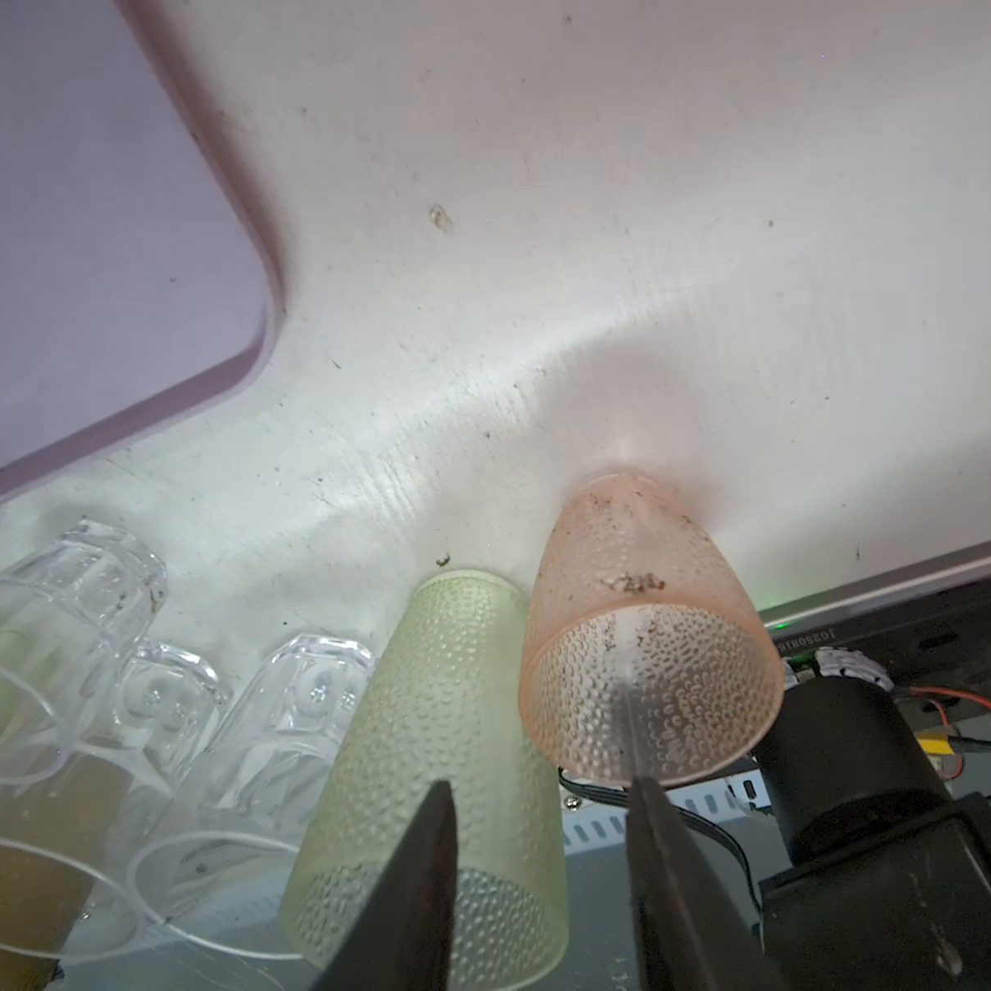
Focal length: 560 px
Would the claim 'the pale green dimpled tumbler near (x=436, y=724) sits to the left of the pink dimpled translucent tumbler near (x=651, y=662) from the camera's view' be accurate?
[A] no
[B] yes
[B]
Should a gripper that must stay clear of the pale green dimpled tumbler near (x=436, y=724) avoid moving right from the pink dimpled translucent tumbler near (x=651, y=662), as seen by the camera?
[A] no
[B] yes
[A]
